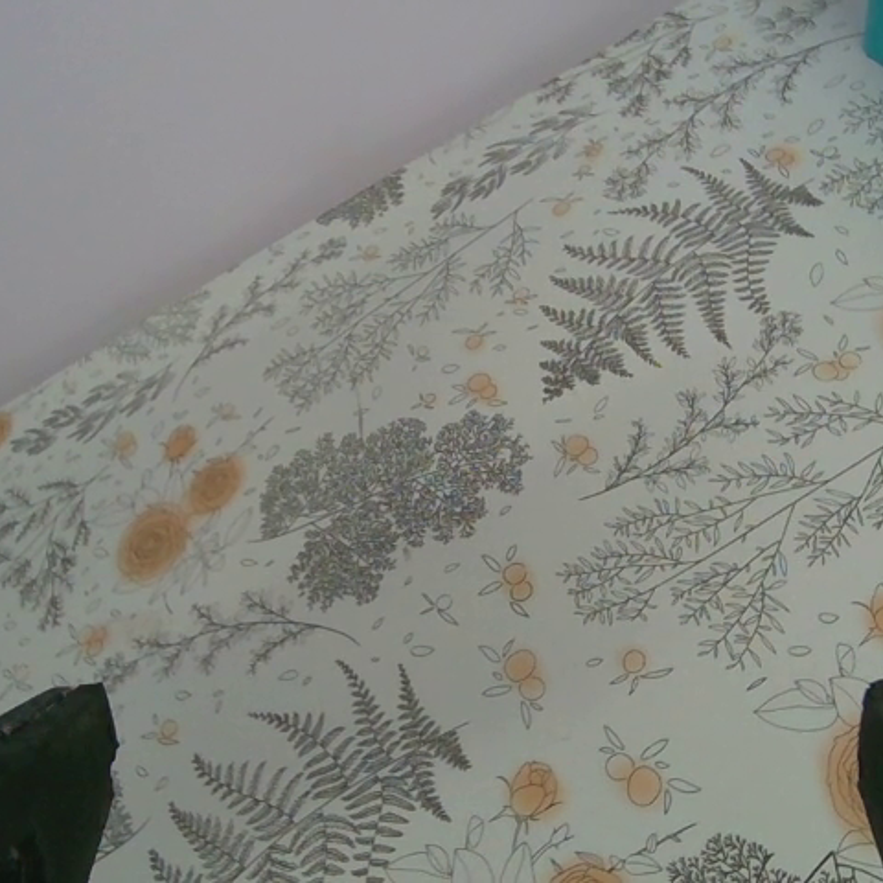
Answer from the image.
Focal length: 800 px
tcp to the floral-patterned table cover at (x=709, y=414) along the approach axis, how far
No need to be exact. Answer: 0.23 meters
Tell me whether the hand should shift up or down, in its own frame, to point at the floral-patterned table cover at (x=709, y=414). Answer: down
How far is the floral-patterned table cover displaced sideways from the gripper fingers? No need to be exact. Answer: right 0.09 meters
